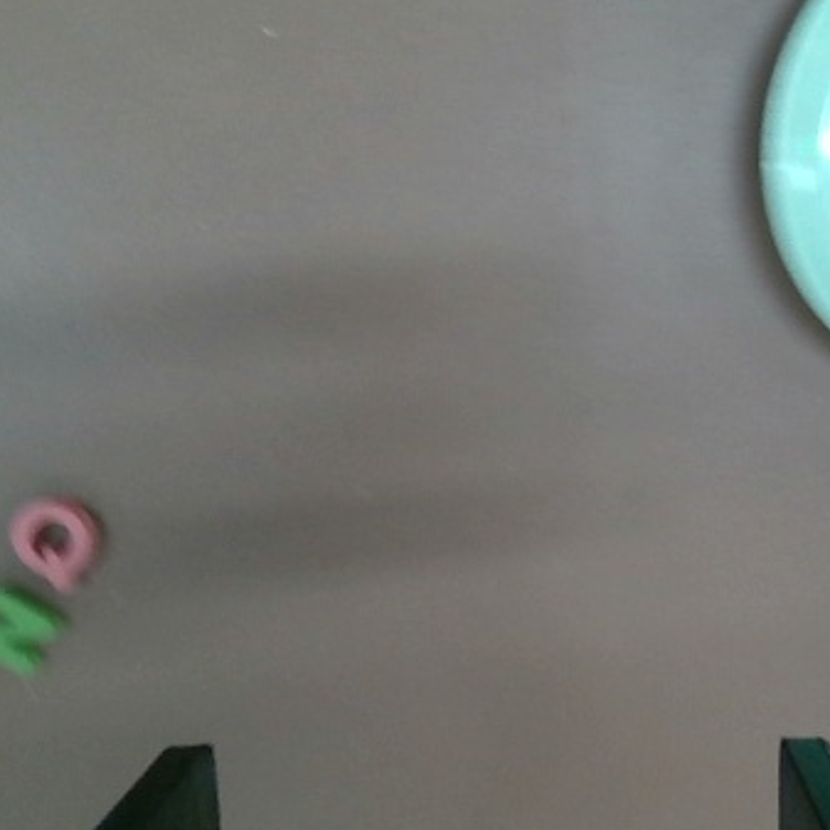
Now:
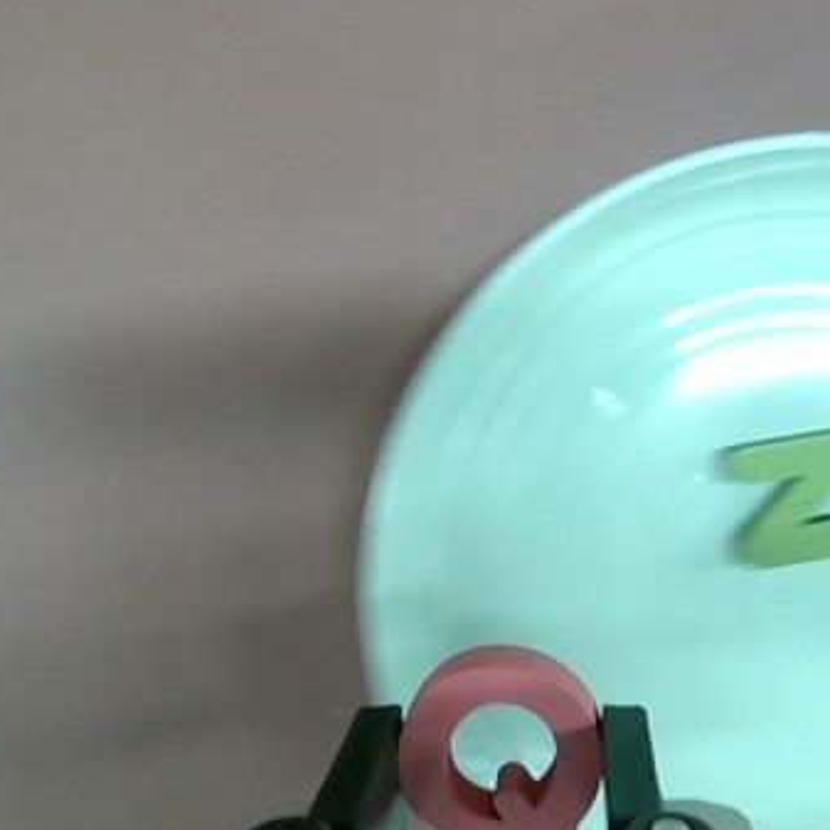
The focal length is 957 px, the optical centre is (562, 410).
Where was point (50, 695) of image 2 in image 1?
[546, 200]
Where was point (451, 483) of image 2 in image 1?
[814, 73]
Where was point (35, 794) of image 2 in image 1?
[531, 262]
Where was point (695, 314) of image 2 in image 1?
out of view
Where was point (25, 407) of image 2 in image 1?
[549, 17]
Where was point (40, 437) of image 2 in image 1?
[557, 36]
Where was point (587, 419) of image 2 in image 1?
out of view
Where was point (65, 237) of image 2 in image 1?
out of view
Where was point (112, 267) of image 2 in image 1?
out of view
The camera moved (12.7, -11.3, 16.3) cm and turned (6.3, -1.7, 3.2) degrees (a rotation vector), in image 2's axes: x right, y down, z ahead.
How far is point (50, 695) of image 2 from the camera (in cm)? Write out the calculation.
Match in image 1: (546, 200)
Lens distortion: small
With the camera's turn undone = (546, 200) rotated by (-6.3, 1.7, -3.2) degrees = (566, 309)
Disparity in x = 566 - 50 = 516 px
Pixels from centre = 566 - 562 = 4 px
Depth = (focal length × move right - pixels from centre × move ahead) / disparity = (957 × 12.7 - 4 × 16.3) / 516 = (12153.9 - 65.2) / 516 = 12088.7 / 516 = 23.4 cm
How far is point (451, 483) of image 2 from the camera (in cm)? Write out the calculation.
Match in image 1: (814, 73)
Lens distortion: small
With the camera's turn undone = (814, 73) rotated by (-6.3, 1.7, -3.2) degrees = (820, 171)
Disparity in x = 820 - 451 = 369 px
Pixels from centre = 820 - 562 = 258 px
Depth = (focal length × move right - pixels from centre × move ahead) / disparity = (957 × 12.7 - 258 × 16.3) / 369 = (12153.9 - 4205.4) / 369 = 7948.5 / 369 = 21.5 cm
